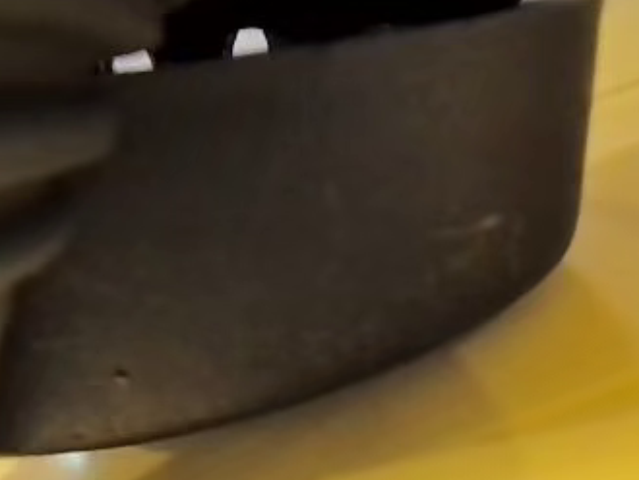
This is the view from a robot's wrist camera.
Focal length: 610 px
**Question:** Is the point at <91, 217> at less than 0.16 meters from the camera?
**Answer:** yes

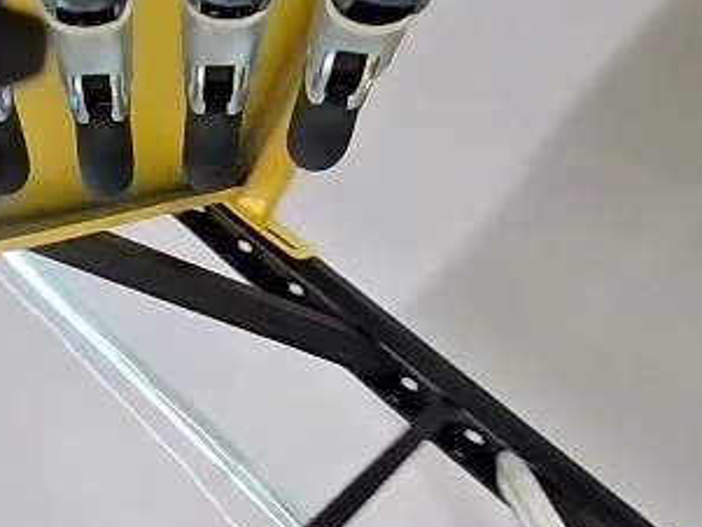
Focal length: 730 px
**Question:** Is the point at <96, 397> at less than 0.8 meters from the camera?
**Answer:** no

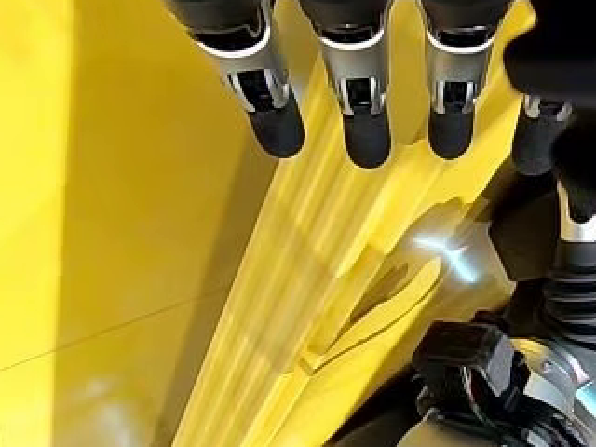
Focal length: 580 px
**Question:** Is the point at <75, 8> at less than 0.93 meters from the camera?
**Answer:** yes

